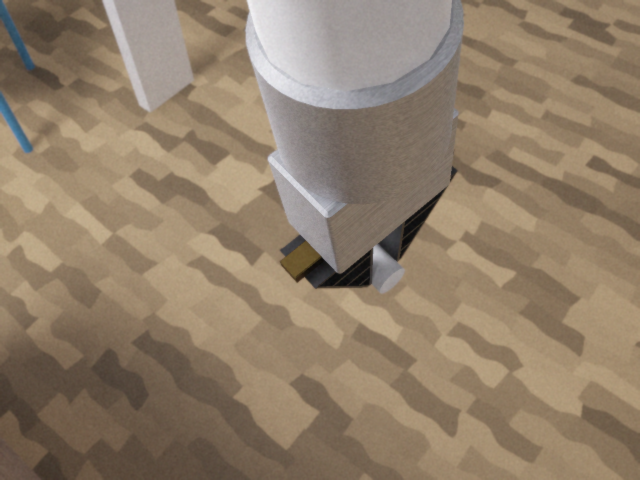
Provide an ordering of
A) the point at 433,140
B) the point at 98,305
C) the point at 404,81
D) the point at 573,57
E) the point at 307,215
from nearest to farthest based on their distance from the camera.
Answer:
the point at 404,81 < the point at 433,140 < the point at 307,215 < the point at 98,305 < the point at 573,57

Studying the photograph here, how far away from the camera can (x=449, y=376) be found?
4.720 ft

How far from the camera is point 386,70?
0.165 metres

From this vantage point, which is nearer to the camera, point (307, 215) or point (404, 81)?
point (404, 81)

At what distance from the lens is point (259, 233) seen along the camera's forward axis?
1.686 metres

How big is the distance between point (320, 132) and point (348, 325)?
53.53 inches

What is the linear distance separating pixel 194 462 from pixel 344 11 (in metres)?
1.336

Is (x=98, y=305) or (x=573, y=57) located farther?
(x=573, y=57)

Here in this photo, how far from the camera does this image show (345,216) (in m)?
0.229

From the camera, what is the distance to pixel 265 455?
53.24 inches

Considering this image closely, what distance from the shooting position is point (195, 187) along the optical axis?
1.786 m

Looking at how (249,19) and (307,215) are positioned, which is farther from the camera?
(307,215)

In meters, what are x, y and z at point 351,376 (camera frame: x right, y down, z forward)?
(0.070, 0.305, 1.447)

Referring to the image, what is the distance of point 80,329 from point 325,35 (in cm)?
152.3

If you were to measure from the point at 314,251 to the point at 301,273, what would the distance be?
0.011 meters

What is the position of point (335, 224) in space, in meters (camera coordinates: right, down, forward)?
(0.005, -0.005, 0.228)

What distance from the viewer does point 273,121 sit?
0.200 m

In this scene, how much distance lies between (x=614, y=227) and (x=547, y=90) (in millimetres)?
521

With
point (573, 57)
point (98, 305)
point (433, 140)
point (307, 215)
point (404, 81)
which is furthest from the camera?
point (573, 57)

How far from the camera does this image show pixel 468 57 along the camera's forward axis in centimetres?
205.9

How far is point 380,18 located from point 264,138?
176.2 centimetres

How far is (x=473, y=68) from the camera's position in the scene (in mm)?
2027

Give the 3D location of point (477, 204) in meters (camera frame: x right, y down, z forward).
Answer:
(0.417, -0.094, 1.715)
